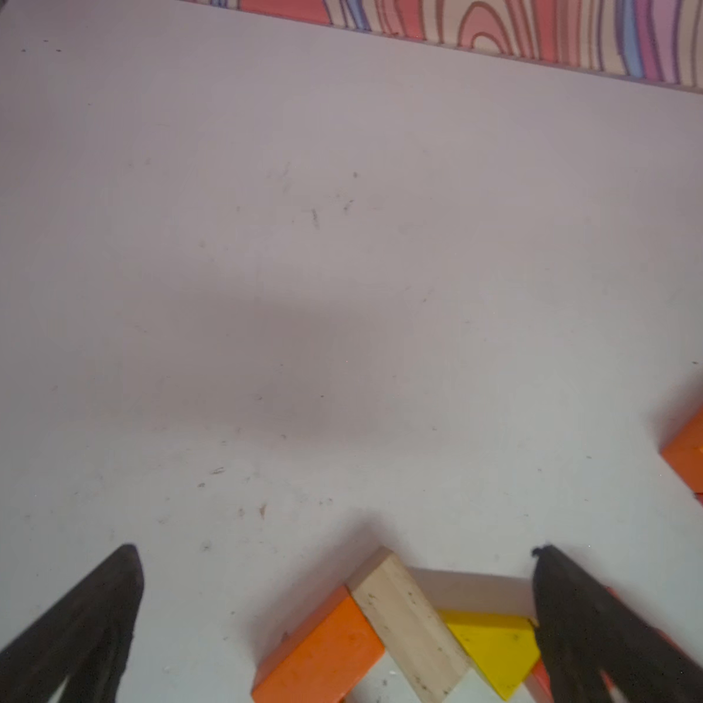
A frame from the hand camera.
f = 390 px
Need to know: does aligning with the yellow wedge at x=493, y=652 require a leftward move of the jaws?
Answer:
no
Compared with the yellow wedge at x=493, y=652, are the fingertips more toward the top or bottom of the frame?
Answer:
Top.
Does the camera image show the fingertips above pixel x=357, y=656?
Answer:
Yes.
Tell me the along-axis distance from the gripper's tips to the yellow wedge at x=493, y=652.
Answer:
0.045m.
